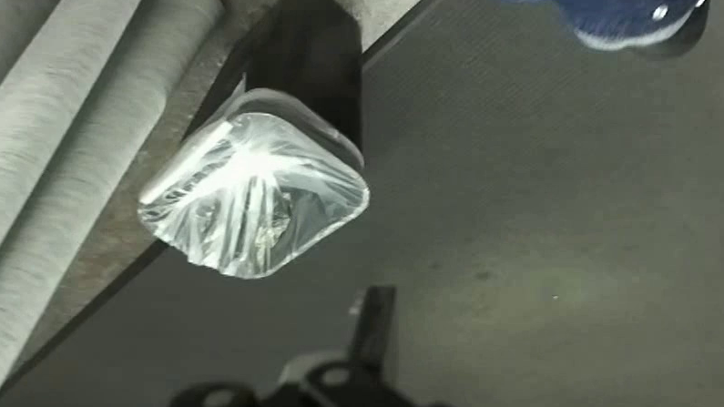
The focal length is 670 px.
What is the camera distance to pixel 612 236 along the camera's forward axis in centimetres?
212.0

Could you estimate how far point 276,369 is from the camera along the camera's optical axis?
9.524ft

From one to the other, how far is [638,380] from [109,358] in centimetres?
227.7

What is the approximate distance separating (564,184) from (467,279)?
551mm

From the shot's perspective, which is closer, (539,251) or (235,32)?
(235,32)

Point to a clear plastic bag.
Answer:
(256,185)

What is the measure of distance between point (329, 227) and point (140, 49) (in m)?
0.46

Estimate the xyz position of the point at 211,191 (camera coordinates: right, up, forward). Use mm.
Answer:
(-288, 22, 1351)

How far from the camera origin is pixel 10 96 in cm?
98.4

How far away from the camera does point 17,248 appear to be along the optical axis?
35.30 inches

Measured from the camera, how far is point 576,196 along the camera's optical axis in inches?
78.62

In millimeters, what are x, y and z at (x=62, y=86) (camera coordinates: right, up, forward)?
(-419, 165, 1013)

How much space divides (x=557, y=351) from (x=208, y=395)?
273.7 centimetres

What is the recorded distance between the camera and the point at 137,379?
10.155 ft

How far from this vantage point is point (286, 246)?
1.41 m

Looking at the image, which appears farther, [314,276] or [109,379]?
[109,379]

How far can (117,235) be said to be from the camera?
2423 mm

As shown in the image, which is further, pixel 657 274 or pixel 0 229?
pixel 657 274
